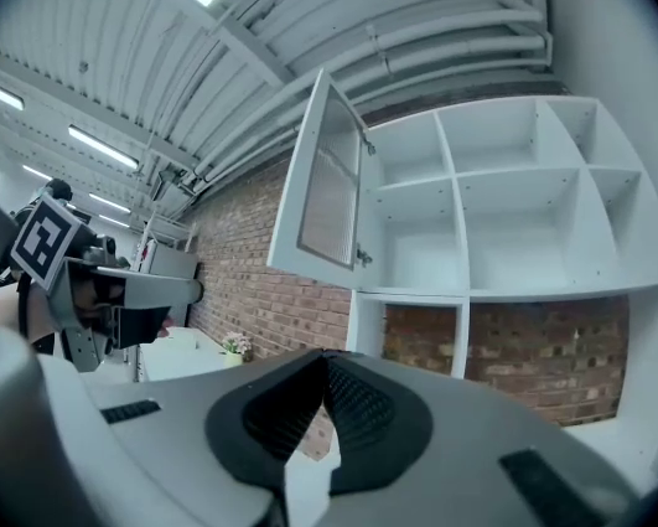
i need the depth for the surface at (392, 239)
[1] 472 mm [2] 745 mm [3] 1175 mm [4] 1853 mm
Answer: 2
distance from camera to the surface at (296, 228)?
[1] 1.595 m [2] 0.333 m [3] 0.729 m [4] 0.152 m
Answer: 2
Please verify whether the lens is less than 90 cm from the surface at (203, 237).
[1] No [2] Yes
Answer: 1
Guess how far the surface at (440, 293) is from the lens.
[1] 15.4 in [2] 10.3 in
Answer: 1
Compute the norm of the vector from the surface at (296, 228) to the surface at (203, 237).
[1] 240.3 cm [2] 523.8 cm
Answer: 1
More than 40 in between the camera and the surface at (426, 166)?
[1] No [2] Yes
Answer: 1
